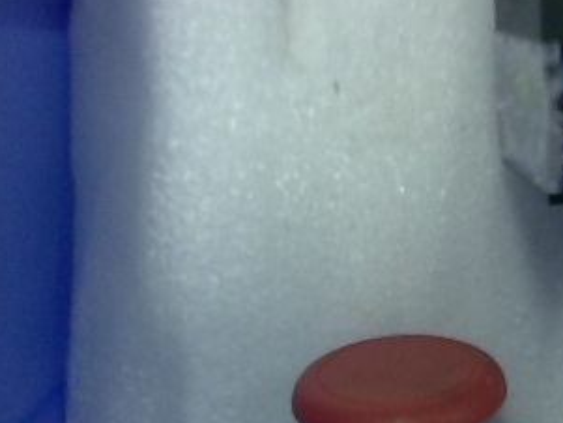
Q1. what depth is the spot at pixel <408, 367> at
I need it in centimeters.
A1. I'd say 15.6cm.

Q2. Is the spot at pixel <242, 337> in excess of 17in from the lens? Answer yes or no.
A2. No

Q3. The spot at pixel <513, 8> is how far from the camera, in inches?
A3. I'd say 5.7in.

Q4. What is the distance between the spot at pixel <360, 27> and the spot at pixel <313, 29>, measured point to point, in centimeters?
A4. Best guess: 0.9cm.

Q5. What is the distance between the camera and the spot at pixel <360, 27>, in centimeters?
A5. Roughly 16.6cm from the viewpoint.

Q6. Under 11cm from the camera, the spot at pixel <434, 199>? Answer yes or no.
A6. No

